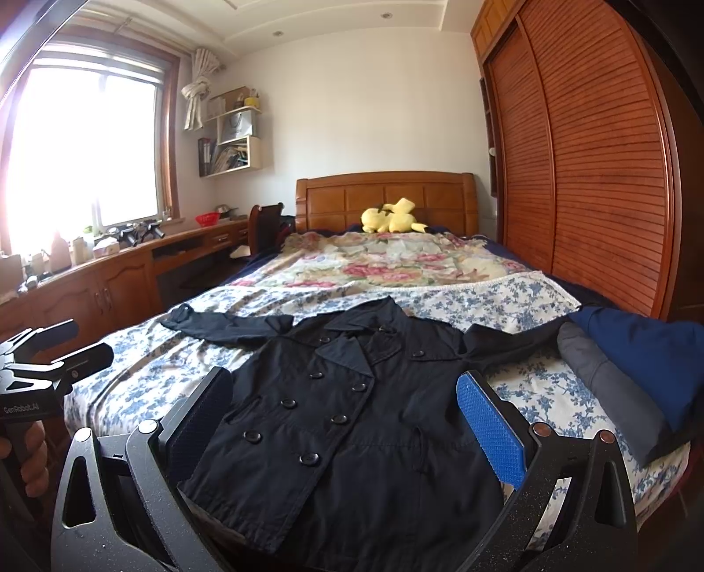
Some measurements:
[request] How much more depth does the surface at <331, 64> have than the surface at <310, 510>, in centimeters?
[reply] 151.5
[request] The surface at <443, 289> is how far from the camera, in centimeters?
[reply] 89.8
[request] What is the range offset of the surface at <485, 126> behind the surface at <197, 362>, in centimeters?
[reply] 114.7
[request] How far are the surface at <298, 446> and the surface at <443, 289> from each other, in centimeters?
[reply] 74.1
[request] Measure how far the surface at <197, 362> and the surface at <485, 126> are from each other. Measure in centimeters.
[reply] 242.2
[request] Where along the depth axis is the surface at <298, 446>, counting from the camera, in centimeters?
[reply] 31.5
